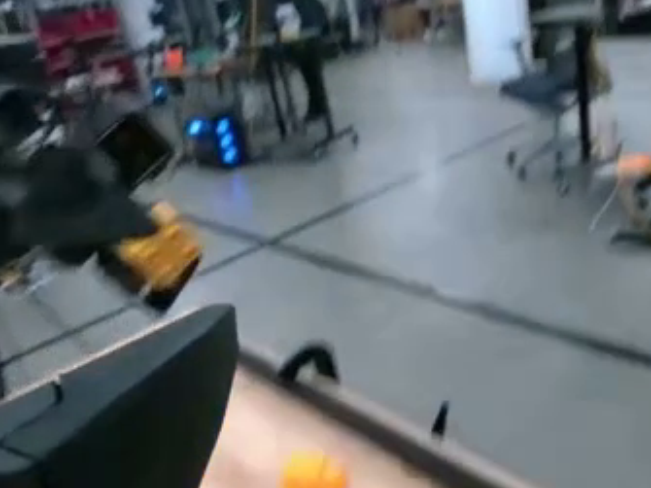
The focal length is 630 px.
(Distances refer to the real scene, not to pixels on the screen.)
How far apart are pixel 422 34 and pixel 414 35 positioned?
77 millimetres

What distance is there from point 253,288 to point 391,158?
6.536 feet

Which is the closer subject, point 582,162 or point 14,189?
point 14,189

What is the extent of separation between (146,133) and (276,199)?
386.4 centimetres

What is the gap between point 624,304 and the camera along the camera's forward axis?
231.1 cm

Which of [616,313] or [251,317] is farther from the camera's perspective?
[251,317]

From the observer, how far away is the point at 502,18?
5473 mm

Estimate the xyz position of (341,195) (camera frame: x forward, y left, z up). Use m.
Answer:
(4.092, -0.114, 0.316)

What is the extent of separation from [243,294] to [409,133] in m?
2.674

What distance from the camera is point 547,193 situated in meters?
3.464

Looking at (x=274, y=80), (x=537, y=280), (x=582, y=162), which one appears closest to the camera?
(x=537, y=280)

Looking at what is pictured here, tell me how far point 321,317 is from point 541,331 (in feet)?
3.007

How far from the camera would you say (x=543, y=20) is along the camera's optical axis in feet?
10.447

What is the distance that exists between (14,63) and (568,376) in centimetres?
193.9

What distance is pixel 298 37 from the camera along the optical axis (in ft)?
15.226

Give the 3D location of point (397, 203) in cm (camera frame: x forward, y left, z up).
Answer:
(379.7, -44.5, 24.8)

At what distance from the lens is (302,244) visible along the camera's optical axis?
3516mm

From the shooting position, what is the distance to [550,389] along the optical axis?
1.960 metres

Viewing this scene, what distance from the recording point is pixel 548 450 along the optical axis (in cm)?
172.8

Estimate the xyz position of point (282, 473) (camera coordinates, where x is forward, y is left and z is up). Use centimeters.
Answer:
(59.7, 3.7, -21.1)

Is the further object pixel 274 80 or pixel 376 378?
pixel 274 80

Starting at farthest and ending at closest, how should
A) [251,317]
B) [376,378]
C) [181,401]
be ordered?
[251,317]
[376,378]
[181,401]

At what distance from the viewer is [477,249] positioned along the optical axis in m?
2.994
